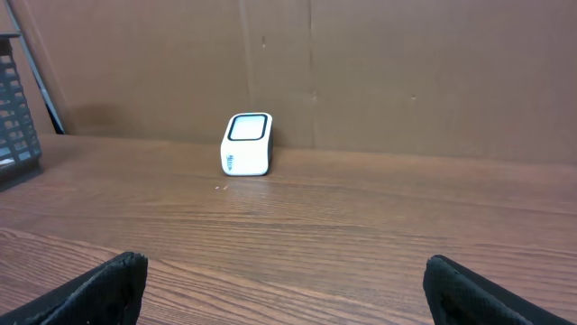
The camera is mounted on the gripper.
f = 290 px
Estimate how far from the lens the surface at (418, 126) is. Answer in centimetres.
56.4 centimetres

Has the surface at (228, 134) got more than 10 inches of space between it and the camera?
yep

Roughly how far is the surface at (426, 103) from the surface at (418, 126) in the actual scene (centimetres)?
4.7 centimetres

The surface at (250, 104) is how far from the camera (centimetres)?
66.6 centimetres

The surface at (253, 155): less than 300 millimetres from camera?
nope

